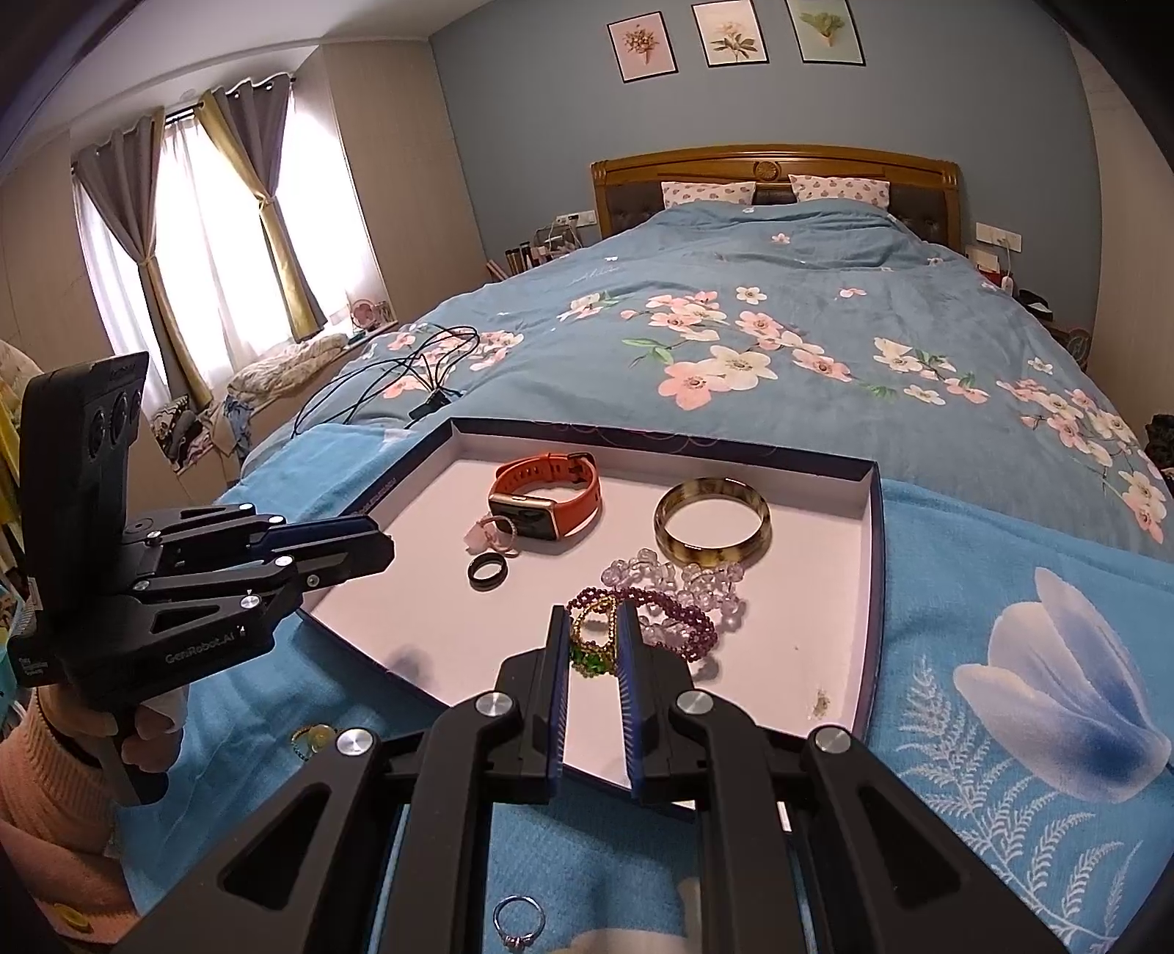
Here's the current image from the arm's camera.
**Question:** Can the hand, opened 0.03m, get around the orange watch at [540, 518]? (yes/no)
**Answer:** No.

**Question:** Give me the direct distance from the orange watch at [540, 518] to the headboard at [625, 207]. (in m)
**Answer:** 2.272

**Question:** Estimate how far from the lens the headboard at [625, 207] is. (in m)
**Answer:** 1.910

